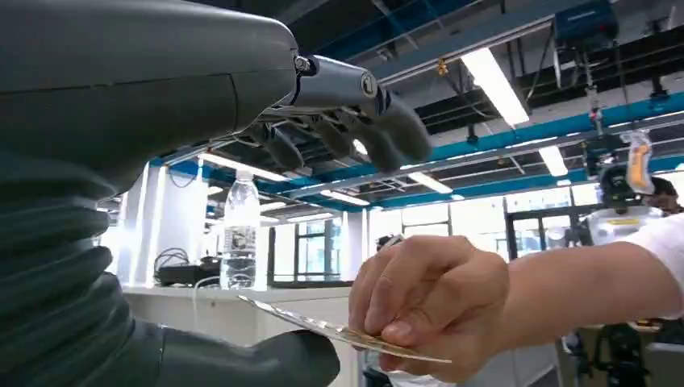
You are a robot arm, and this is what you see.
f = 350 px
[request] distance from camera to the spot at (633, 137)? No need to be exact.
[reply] 1.47 meters
